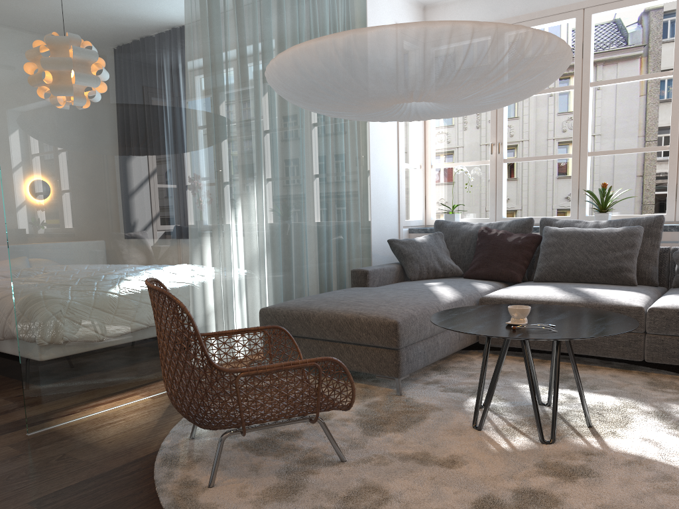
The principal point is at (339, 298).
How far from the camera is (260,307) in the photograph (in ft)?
12.4

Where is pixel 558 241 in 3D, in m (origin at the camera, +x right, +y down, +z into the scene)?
(1.53, -0.40, 4.10)

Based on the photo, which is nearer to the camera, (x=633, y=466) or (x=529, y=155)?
(x=633, y=466)

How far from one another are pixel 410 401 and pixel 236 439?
0.91 m

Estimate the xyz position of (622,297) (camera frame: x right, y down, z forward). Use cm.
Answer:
(162, 0, 336)

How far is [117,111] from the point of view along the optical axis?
2883 millimetres

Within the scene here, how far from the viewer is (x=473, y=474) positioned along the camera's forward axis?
81.8 inches

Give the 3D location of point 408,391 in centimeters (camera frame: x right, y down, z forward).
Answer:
(36, 49, 308)

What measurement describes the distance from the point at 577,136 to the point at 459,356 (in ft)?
7.21

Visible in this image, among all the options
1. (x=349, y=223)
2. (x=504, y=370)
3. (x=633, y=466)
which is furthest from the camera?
(x=349, y=223)

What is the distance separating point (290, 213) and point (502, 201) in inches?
82.3

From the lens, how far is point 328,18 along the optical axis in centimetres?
419

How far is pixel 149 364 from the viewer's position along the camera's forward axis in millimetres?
3125

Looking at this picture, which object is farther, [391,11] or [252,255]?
[391,11]

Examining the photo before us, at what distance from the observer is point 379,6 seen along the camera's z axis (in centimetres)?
472

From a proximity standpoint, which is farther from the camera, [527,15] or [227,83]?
[527,15]

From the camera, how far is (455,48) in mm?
2248

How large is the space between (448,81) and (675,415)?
69.8 inches

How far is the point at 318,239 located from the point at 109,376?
184cm

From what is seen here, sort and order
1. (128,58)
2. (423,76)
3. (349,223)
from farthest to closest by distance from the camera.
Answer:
(349,223)
(128,58)
(423,76)

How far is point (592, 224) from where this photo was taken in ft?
13.6

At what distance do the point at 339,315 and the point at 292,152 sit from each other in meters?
1.37

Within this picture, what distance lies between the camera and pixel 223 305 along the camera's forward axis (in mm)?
3534
